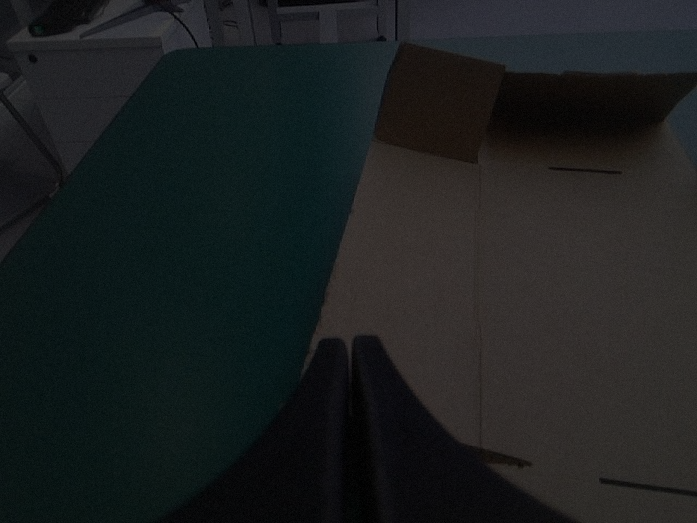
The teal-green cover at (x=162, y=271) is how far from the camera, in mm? 396 mm.
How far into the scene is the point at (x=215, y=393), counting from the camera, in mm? 316 mm.
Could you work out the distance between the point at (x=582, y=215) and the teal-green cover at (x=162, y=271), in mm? 325 mm.
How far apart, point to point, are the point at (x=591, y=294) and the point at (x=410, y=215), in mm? 145 mm.
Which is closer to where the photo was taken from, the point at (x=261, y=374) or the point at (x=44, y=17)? The point at (x=261, y=374).
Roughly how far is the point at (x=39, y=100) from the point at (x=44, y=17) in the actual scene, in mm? 200 mm.
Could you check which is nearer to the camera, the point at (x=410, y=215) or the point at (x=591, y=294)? The point at (x=591, y=294).
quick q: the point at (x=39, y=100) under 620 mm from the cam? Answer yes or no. No.
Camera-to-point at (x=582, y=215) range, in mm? 427 mm.
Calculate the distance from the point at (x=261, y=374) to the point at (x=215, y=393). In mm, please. 29 mm.
